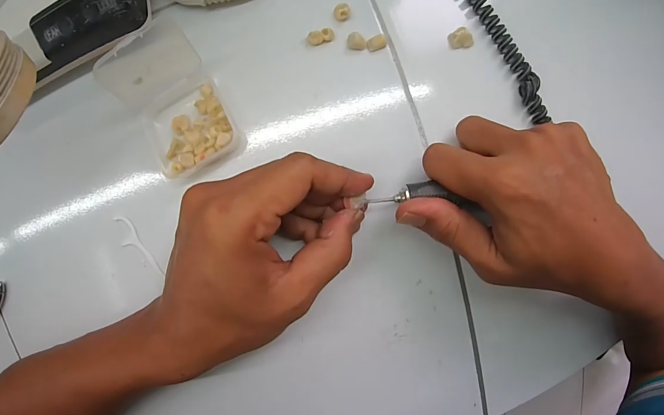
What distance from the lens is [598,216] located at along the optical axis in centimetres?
16.1

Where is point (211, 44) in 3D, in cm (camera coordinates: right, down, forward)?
(-8.2, -11.2, 22.0)

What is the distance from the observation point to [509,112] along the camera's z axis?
236 millimetres

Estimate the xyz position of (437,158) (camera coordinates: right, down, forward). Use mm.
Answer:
(62, -28, 202)

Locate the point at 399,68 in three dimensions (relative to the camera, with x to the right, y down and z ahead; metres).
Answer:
(0.047, -0.096, 0.232)

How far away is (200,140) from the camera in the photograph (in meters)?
0.218

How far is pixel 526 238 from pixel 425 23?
0.165 metres

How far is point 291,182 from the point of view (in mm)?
167

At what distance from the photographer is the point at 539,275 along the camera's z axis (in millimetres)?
173

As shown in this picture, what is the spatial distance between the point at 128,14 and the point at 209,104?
82 mm

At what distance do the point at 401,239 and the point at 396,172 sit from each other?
0.045m

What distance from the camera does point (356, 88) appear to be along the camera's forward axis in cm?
23.0

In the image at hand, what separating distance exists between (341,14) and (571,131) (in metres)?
0.170

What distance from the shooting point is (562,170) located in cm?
16.4

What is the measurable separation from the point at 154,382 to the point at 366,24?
0.882 feet

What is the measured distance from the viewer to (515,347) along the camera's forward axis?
253 millimetres

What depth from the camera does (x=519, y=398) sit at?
0.851 ft
